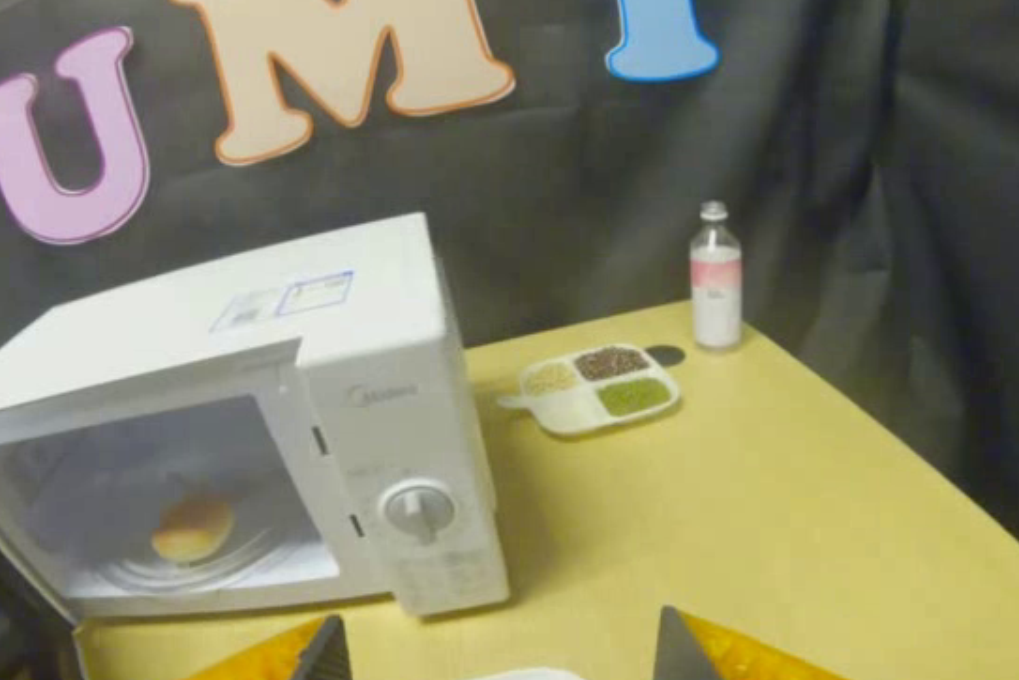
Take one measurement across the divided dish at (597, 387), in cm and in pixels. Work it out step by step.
Physical size ≈ 17.0 cm
Opposite edges: (520, 409), (668, 371)
Apparent size = √((668 − 520)² + (409 − 371)²) = 153 px
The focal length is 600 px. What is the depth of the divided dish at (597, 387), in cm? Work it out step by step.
Distance from the camera = focal length × physical size ÷ apparent size = 600 × 17.0 ÷ 153 = 66.7 cm
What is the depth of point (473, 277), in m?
0.753
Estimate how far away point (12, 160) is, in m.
0.557
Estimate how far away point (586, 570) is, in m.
0.429
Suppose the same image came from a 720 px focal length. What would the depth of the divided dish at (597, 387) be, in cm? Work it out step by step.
Distance from the camera = focal length × physical size ÷ apparent size = 720 × 17.0 ÷ 153 = 80.0 cm
